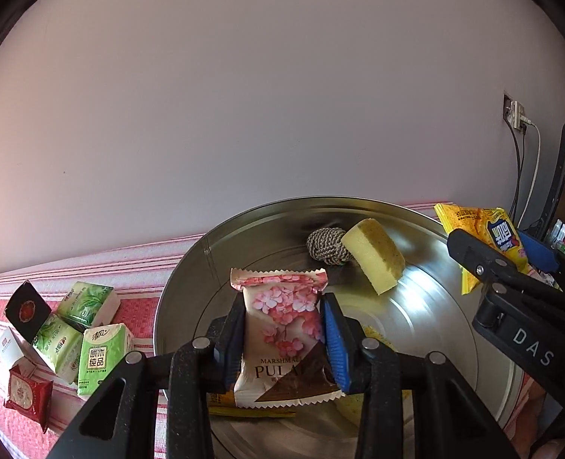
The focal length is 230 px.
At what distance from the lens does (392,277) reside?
0.19 m

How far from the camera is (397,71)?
244mm

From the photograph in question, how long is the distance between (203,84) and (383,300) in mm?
301

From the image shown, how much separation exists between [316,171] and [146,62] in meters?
0.27

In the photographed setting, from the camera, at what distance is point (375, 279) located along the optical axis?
19.0 centimetres

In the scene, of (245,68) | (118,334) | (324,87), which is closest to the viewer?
(118,334)

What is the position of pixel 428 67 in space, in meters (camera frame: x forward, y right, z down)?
(0.243, 0.229, -0.261)

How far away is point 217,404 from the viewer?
0.11m

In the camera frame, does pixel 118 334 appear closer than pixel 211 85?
Yes

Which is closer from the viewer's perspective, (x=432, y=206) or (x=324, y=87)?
(x=324, y=87)

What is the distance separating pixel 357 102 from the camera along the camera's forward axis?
26.4 cm

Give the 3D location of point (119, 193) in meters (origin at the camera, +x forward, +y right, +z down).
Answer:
(0.255, -0.220, -0.051)

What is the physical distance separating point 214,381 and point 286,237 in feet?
0.64

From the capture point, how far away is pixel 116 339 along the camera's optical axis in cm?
13.6

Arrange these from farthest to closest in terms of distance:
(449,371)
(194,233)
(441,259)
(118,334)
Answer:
(194,233)
(441,259)
(118,334)
(449,371)

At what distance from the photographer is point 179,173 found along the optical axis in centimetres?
26.4

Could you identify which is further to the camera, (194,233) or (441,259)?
(194,233)

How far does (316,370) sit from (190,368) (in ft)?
0.18

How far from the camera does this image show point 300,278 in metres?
0.11

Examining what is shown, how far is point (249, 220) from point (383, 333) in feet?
0.53

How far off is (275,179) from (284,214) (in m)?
0.08

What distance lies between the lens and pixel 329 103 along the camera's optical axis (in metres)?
0.26

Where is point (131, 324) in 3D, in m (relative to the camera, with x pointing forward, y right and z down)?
(0.179, -0.149, 0.092)
